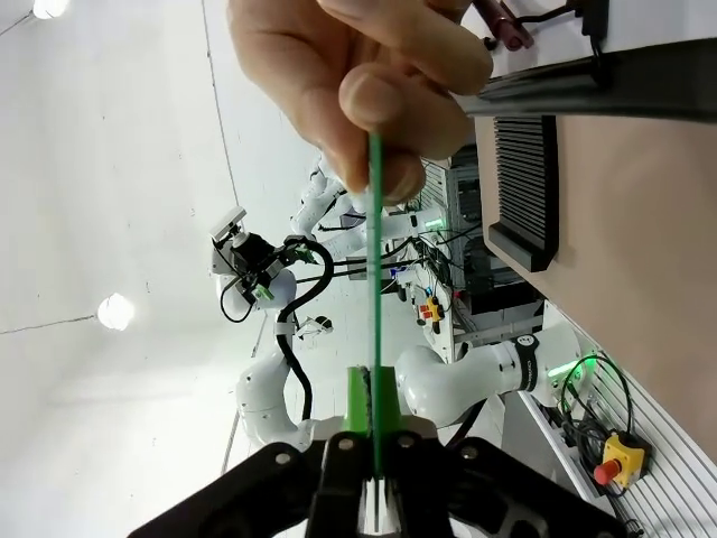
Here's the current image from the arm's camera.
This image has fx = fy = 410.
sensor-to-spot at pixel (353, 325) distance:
5.0 m.
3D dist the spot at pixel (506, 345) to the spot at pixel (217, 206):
4.6 m.
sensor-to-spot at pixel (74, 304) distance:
4.9 m.
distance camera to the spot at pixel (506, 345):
0.8 m.
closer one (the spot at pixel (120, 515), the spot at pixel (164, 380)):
The spot at pixel (120, 515).
